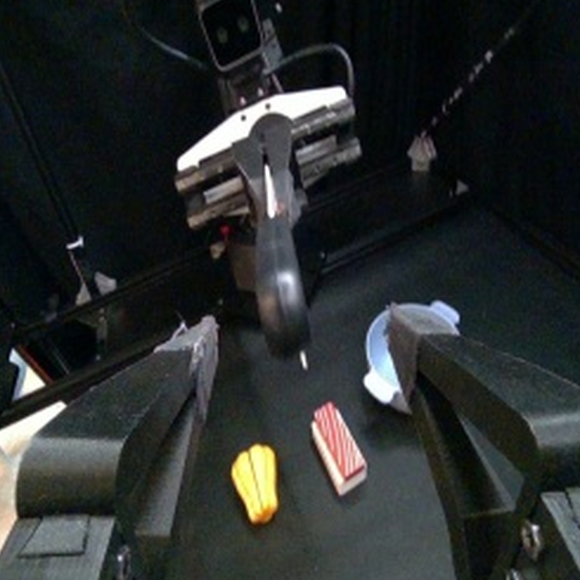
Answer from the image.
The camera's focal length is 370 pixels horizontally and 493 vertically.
What's the depth of the surface at (69, 27) in this frame?
58.7cm
Estimate depth: the surface at (484, 420).
8.8cm
How much larger is the depth of the surface at (17, 316) than that of the surface at (465, 559)?
62.5cm
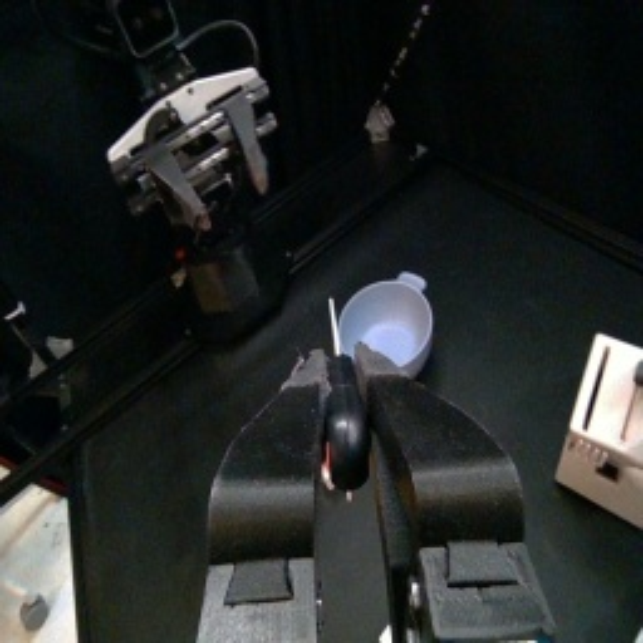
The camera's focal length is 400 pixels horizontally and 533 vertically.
What's the depth of the surface at (413, 259) in this frame?
64.1cm
Estimate depth: the surface at (71, 222).
67.5cm
How much larger is the depth of the surface at (81, 259) than that of the surface at (604, 320)?
22.7cm
